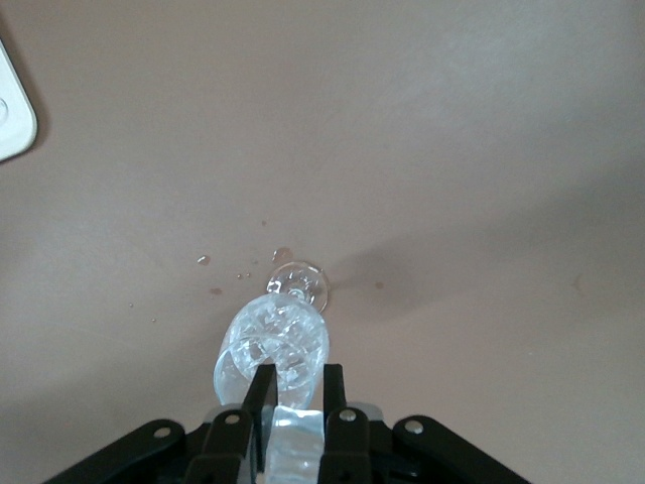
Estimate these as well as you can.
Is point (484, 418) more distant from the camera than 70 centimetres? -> no
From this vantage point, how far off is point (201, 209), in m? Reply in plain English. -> The distance from the camera to point (201, 209) is 0.421 metres.
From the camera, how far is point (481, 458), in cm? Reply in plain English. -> In camera coordinates, point (481, 458) has a depth of 9.5 centimetres.
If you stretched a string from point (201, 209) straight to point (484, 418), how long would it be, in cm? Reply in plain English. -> Measured in 3D, the distance from point (201, 209) to point (484, 418) is 39.8 centimetres.
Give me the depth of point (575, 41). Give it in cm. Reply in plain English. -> In this image, the depth of point (575, 41) is roughly 37.4 centimetres.
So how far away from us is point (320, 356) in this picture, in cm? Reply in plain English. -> From the lens, point (320, 356) is about 30.1 centimetres away.
